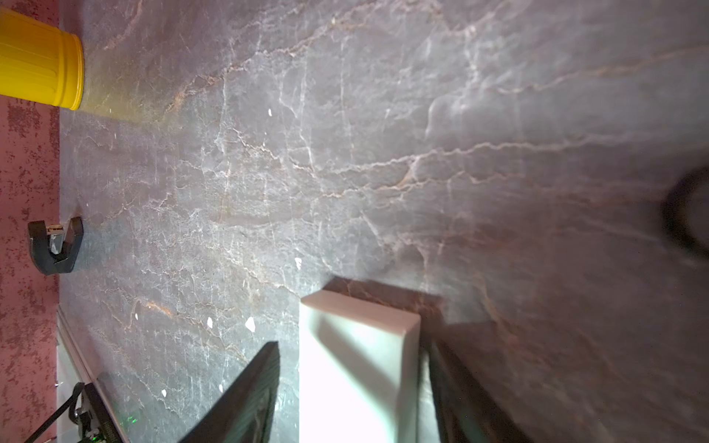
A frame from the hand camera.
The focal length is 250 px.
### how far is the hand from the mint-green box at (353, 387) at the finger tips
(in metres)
Approx. 0.011 meters.

